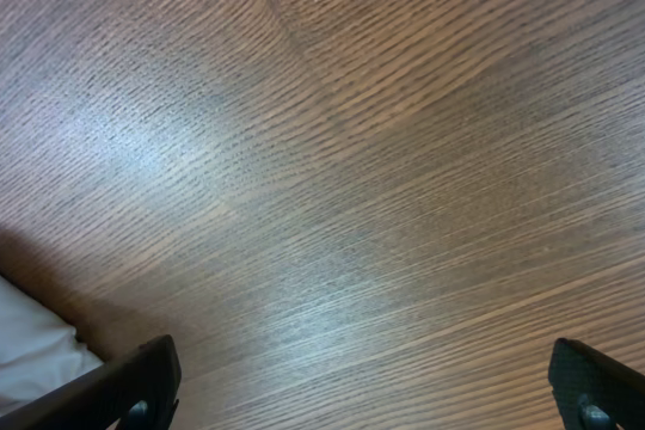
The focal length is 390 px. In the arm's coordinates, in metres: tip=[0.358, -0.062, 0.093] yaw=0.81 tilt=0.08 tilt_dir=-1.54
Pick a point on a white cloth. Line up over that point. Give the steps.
White cloth: at (43, 358)
Going straight down, the gripper lands at: (385, 187)
Error right in the picture ≈ -0.233 m
Error up in the picture ≈ -0.138 m
Picture right, in the arm's axes = (cos(yaw), sin(yaw)) = (cos(0.81), sin(0.81)) = (0.689, 0.724)
Picture up, in the arm's axes = (-sin(yaw), cos(yaw)) = (-0.724, 0.689)
Move = error right × picture right + error up × picture up = -0.233 × (0.689, 0.724) + (-0.138) × (-0.724, 0.689) = (-0.061, -0.264) m
New position = tip + move = (0.358, -0.062) + (-0.061, -0.264) = (0.297, -0.326) m
Length of the move = √((-0.061)² + (-0.264)²) = 0.271 m
Lined up before the move (within 0.02 m)? 0.271 ≥ 0.02, so no
